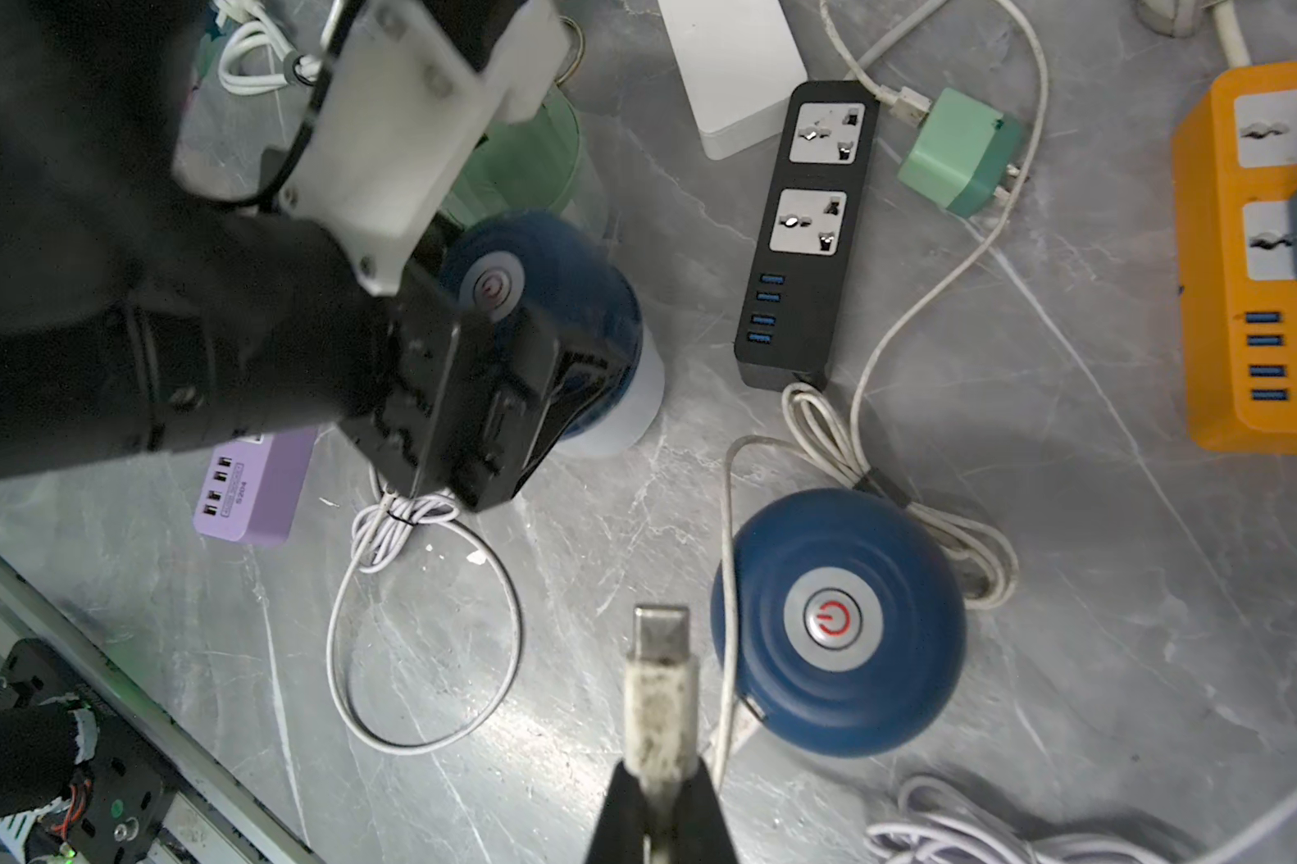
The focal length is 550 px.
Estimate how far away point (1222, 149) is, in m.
0.242
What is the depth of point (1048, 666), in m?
0.249
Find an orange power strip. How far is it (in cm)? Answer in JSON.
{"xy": [1278, 252], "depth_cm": 22.8}
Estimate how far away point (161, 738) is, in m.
0.384
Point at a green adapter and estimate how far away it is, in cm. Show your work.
Location: (955, 153)
Edges: (918, 133), (1007, 177)
Size in the image = sqrt((1007 - 918)^2 + (177 - 133)^2) = 99 px
True size ≈ 4.8 cm
Depth = focal length * true size / size in the image = 550 * 4.8 / 99 = 26.7 cm
